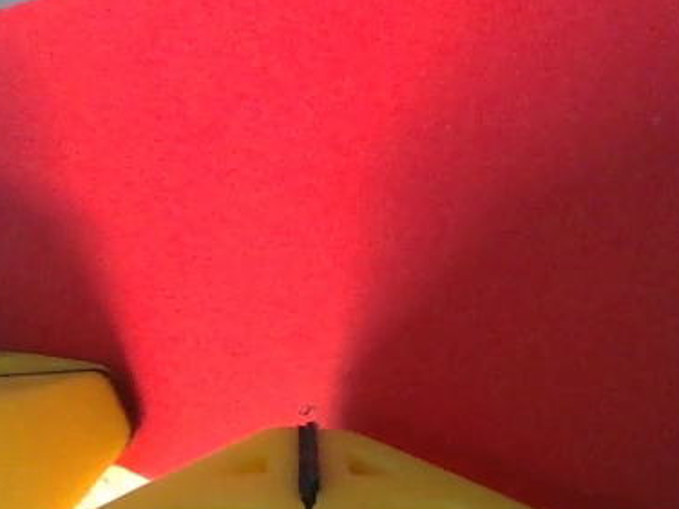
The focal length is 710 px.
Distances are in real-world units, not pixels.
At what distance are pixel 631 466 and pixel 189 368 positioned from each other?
0.074m

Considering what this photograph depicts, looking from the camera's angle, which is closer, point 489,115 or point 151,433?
point 489,115

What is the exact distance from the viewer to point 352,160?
0.094m

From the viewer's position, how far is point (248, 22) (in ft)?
0.329

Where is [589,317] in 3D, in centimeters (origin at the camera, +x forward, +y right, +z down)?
(7.8, 2.7, 0.7)

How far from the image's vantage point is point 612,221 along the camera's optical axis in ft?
0.244

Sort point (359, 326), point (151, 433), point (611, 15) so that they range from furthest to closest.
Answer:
1. point (151, 433)
2. point (359, 326)
3. point (611, 15)

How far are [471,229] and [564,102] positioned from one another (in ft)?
0.060

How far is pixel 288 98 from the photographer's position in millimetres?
99

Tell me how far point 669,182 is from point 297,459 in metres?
0.049

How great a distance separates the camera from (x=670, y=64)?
0.222ft

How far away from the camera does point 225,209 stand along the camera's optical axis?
11.1 centimetres

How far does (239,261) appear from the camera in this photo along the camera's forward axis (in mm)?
111

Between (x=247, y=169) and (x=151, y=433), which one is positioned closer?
(x=247, y=169)

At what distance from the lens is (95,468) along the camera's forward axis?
128 millimetres

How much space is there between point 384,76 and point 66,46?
7.2cm

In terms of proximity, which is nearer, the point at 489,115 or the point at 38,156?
the point at 489,115

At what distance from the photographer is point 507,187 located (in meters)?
0.081

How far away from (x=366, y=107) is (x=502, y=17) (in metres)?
0.021

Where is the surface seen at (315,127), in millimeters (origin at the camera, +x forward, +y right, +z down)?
(97, -3, -17)

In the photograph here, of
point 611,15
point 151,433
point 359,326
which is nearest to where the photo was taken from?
point 611,15

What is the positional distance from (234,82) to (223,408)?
0.055m

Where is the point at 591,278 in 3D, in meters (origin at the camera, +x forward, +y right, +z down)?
(0.077, 0.027, 0.002)
